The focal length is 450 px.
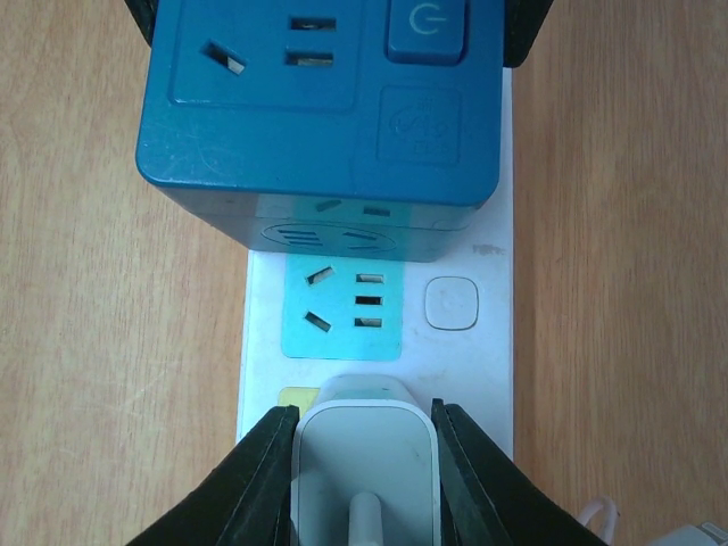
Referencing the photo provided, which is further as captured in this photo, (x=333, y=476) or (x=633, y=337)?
(x=633, y=337)

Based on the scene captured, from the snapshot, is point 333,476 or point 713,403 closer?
point 333,476

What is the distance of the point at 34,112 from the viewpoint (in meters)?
0.165

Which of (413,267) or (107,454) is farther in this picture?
(107,454)

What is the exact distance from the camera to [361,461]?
8.1 cm

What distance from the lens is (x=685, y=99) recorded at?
0.168 metres

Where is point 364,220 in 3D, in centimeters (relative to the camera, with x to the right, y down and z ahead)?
(0.1, -0.9, 8.3)

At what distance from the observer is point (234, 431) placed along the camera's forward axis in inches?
5.97

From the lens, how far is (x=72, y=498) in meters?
0.149

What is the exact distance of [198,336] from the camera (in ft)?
0.511

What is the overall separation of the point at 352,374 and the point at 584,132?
125mm

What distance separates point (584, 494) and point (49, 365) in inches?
7.45

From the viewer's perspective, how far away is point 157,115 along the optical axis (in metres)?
0.072

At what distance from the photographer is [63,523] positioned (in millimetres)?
148

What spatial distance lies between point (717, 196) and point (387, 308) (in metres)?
0.135

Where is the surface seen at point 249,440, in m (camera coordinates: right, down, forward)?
(-0.018, 0.028, 0.074)

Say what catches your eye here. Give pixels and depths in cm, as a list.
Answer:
- white plug [364,461]: 8.1 cm

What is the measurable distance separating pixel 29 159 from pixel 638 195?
0.225 metres
